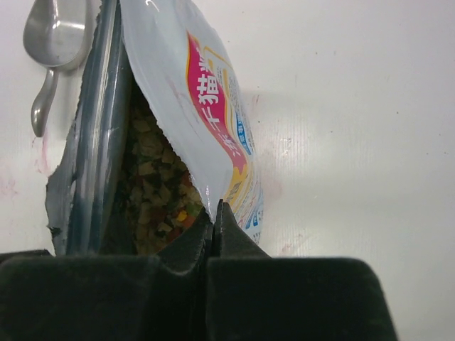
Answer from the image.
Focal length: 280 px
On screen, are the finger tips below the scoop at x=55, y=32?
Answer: Yes.
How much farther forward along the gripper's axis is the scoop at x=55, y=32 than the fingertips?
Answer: Looks like 34.6 centimetres.
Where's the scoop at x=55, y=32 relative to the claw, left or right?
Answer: Confirmed: left.
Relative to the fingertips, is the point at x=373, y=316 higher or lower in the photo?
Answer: The point at x=373, y=316 is lower in the photo.
